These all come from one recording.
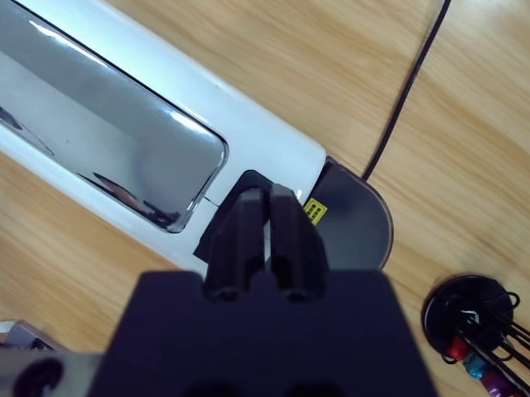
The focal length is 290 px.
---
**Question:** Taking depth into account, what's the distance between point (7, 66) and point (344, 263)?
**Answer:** 20.4 centimeters.

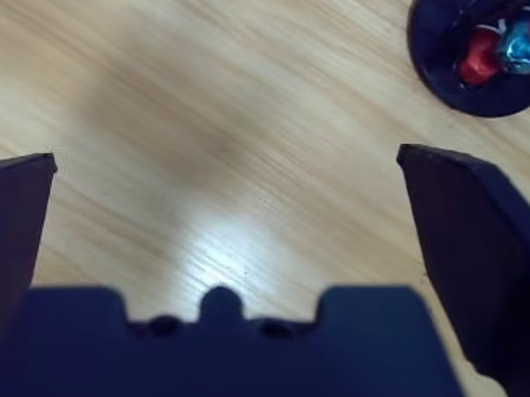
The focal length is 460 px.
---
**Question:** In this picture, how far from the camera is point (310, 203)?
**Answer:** 31.1 centimeters.

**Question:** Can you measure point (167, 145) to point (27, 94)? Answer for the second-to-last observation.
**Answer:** 6.8 centimeters.

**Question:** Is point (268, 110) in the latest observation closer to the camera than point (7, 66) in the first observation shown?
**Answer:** No.

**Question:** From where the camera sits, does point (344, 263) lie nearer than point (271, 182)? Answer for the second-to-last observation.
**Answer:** No.

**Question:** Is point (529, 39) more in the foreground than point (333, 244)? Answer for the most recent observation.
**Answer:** Yes.

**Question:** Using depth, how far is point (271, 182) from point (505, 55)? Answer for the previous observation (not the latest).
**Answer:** 37.4 centimeters.

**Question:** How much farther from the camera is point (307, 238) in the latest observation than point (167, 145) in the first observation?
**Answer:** 18.1 centimeters.

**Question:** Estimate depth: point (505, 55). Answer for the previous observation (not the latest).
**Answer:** 32.9 centimeters.

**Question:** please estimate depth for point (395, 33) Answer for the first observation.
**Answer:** 32.9 centimeters.

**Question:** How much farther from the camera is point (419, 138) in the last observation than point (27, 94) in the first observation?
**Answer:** 19.9 centimeters.

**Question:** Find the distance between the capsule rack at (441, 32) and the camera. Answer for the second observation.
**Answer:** 31.6 centimeters.

